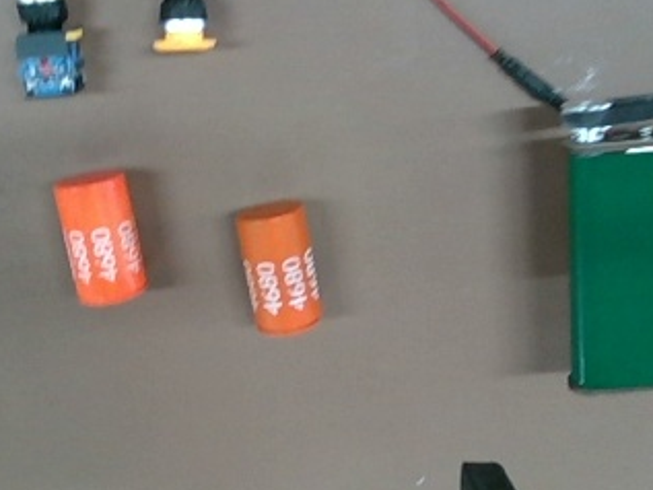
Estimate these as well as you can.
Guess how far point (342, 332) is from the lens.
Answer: about 22 inches
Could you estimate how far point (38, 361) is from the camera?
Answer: about 22 inches
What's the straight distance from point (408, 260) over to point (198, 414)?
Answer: about 7 inches
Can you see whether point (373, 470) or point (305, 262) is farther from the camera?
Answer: point (373, 470)
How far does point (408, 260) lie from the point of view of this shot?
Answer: about 22 inches
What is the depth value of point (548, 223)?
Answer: about 21 inches
